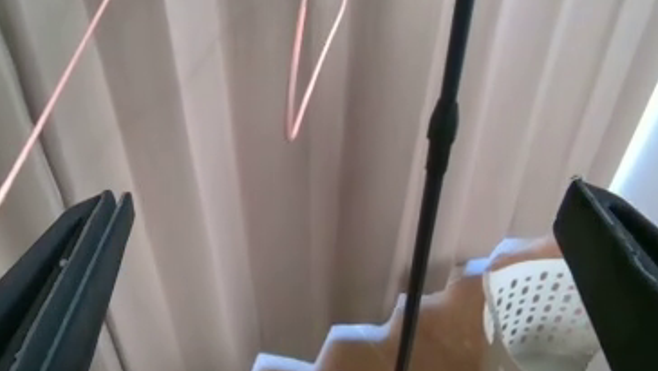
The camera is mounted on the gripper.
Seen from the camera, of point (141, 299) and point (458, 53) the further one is point (141, 299).
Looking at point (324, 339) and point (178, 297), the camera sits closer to point (178, 297).
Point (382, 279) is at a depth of 53.4 inches.
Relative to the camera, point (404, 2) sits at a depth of 37.4 inches.
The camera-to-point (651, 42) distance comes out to 56.1 inches.
